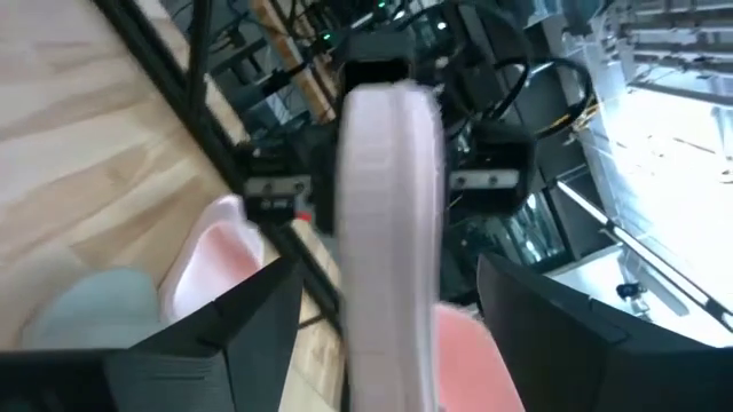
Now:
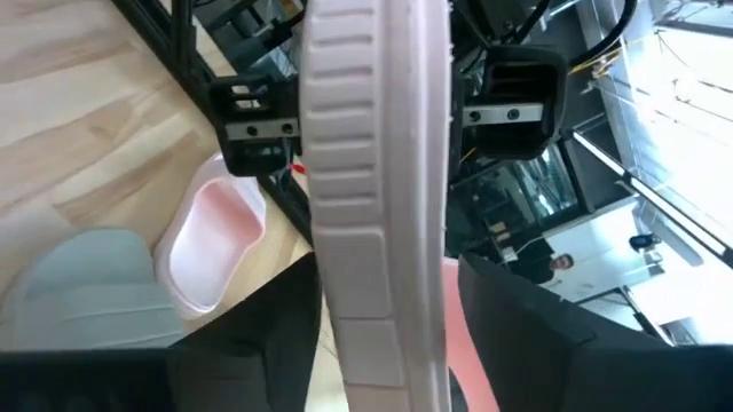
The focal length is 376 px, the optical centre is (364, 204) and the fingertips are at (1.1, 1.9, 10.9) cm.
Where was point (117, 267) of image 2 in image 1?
[126, 304]
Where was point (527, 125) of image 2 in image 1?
[504, 190]
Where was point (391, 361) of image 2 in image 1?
[392, 383]
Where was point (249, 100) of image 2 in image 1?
[267, 160]
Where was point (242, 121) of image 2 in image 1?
[259, 178]
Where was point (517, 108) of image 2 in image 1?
[496, 174]
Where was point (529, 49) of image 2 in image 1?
[506, 127]
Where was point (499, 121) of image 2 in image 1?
[481, 186]
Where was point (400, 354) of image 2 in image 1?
[400, 378]
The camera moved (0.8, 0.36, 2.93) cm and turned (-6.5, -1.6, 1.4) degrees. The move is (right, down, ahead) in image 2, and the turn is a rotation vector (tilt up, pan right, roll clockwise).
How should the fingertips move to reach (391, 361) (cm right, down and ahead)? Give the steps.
Match in image 1: (392, 383)
Lens distortion: small
Corrected for the turn = (392, 383) rotated by (6.5, 1.6, -1.4) degrees = (405, 333)
Disparity in y = 333 - 361 = -28 px
Pixels from centre = 333 - 204 = 129 px
Depth = (focal length × move down - pixels from centre × move ahead) / disparity = (376 × 0.36 - 129 × 2.93) / (-28) = (135.36 - 377.97) / (-28) = -242.61 / (-28) = 8.7 cm
Right of the camera = (x - centre x) × depth / focal length = (391 - 364) × 8.7 / 376 = 0.6 cm
Down from the camera = (y - centre y) × depth / focal length = (361 - 204) × 8.7 / 376 = 3.6 cm
From the fingertips = (right, down, depth) - fingertips = (0.6, 3.6, 8.7) - (1.1, 1.9, 10.9) = (-0.5, 1.7, -2.2) cm
Between the fingers? maybe
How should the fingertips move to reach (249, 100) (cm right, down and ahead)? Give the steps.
Match in image 1: (267, 160)
Lens distortion: small
Corrected for the turn = (267, 160) rotated by (6.5, 1.6, -1.4) degrees = (275, 119)
Disparity in x = 275 - 249 = 26 px
Pixels from centre = 275 - 364 = -89 px
Depth = (focal length × move right - pixels from centre × move ahead) / disparity = (376 × 0.8 - (-89) × 2.93) / 26 = (300.8 - (-260.77)) / 26 = 561.57 / 26 = 21.6 cm
Right of the camera ≈ -6.7 cm
Down from the camera ≈ -6.1 cm
From the fingertips = (right, down, depth) - fingertips = (-6.7, -6.1, 21.6) - (1.1, 1.9, 10.9) = (-7.8, -8.0, 10.7) cm
Between the fingers? no
